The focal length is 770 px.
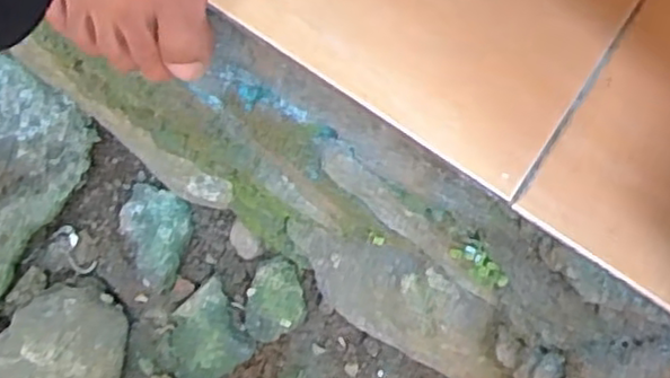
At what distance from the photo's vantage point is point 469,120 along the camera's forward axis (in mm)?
396

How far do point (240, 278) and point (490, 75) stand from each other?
0.47 meters

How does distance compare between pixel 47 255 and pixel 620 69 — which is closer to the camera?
pixel 620 69

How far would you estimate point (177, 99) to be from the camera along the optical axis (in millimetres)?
541

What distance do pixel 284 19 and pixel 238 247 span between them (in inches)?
17.42

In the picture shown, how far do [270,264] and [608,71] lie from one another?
447 mm

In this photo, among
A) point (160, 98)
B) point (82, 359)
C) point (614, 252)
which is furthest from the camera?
point (82, 359)

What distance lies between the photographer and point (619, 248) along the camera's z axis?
389mm

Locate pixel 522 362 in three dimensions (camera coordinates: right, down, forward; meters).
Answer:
(0.122, 0.113, 0.500)

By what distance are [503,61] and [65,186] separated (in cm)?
53.7

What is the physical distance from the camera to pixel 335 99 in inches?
16.61

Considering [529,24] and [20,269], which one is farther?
[20,269]

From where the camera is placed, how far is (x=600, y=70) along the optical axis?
0.41 meters

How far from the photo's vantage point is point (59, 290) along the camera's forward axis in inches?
29.55

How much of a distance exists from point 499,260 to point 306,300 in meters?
0.36

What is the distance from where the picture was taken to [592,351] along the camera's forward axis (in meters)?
0.44

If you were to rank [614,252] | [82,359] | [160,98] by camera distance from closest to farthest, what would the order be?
1. [614,252]
2. [160,98]
3. [82,359]

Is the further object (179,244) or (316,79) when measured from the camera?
(179,244)

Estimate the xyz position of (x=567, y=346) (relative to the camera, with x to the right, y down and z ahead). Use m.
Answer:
(0.140, 0.095, 0.462)

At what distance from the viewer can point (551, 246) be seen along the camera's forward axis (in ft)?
1.33

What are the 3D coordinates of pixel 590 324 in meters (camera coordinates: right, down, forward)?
(0.146, 0.077, 0.438)

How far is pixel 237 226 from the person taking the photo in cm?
81.6

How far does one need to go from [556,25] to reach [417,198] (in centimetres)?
12.8
